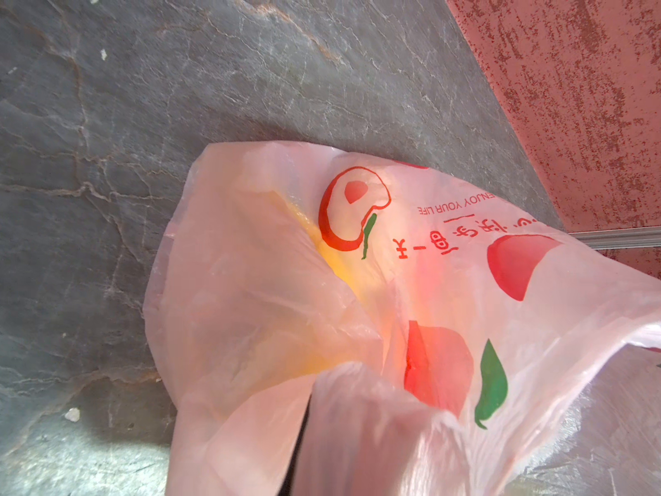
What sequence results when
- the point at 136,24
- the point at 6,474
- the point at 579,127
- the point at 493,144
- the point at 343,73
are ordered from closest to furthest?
1. the point at 6,474
2. the point at 136,24
3. the point at 343,73
4. the point at 493,144
5. the point at 579,127

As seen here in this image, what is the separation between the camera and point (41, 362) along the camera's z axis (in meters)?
0.13

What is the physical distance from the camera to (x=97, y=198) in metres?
0.15

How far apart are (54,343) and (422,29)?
1.511 ft

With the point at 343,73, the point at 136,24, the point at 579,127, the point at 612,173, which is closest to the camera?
the point at 136,24

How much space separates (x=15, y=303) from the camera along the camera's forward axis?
5.10 inches

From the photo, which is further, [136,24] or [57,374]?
[136,24]

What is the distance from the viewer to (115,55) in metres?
0.16

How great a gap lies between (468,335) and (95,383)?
0.20m

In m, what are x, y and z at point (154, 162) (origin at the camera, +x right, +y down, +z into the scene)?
(-0.107, -0.049, 0.168)

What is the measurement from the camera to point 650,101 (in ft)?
1.45

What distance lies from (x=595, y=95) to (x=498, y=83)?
14.6 centimetres

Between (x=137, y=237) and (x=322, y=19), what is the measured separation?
239 mm

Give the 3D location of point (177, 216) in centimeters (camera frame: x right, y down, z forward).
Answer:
(-9.3, -1.8, 16.7)

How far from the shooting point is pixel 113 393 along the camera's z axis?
15.0cm

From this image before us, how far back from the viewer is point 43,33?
0.461 feet

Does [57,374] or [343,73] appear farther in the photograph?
[343,73]

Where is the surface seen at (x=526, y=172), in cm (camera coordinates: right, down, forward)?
(38.7, -13.9, 55.9)

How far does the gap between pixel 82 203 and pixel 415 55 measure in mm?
370

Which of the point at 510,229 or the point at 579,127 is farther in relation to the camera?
the point at 579,127

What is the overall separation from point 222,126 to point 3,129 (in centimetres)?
10.7

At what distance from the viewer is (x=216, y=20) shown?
0.20 meters

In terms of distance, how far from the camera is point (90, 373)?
0.14 meters
